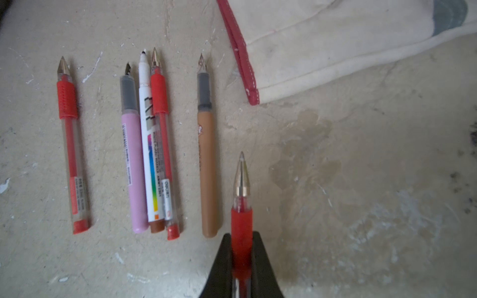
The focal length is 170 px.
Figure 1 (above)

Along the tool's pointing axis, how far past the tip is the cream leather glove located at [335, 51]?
6.7 centimetres
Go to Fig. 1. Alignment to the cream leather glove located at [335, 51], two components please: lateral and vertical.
6.8 centimetres to the right / 9.1 centimetres up
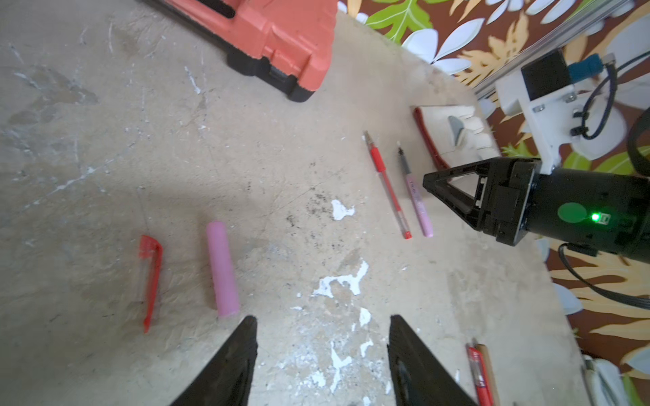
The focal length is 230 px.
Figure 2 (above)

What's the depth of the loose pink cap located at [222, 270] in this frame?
14.8 centimetres
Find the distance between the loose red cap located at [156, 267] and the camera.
14.2 centimetres
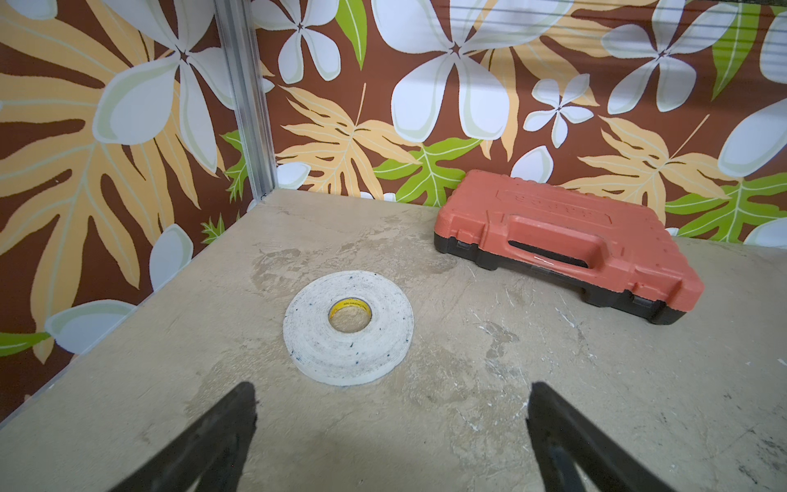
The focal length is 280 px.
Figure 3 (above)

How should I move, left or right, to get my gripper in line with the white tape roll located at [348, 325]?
left
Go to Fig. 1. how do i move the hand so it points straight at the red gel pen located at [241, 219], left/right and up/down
0.2 centimetres to the right / 2.6 centimetres up
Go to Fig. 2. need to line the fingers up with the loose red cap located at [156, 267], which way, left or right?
left
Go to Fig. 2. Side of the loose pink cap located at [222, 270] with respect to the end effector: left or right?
left
